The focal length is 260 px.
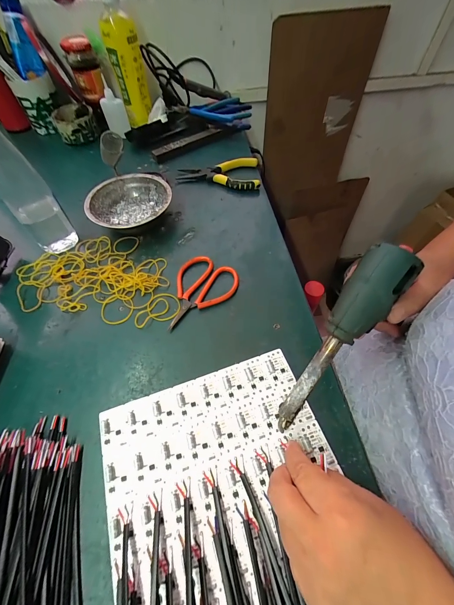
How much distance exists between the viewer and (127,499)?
22.6 cm

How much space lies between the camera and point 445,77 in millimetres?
570

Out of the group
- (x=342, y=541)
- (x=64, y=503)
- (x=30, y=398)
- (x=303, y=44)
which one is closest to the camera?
(x=342, y=541)

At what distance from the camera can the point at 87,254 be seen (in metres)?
0.383

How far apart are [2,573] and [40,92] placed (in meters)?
0.717

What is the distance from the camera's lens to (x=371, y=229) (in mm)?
1011

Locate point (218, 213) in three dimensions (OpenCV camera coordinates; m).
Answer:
(-0.015, -0.148, 0.431)

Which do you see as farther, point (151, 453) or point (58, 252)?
point (58, 252)

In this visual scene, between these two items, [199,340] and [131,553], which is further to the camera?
[199,340]

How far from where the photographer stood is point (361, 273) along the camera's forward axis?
0.216 m

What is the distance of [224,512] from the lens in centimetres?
22.1

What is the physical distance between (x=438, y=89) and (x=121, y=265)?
83.0 centimetres

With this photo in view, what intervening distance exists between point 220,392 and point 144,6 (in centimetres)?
70.1

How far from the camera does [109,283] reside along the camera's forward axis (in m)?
0.350

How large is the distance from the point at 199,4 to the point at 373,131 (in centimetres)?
48.9

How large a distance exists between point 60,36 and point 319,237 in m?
0.856

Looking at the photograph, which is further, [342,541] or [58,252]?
[58,252]

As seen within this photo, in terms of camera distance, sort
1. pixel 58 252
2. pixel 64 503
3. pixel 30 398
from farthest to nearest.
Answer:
pixel 58 252
pixel 30 398
pixel 64 503

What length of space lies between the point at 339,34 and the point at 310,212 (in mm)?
431

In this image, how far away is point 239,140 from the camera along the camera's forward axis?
534 millimetres

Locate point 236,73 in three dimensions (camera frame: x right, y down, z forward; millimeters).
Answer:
(23, -526, 595)

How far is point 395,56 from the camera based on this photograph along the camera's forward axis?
551mm

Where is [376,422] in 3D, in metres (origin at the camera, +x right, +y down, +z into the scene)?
(0.146, 0.117, 0.253)
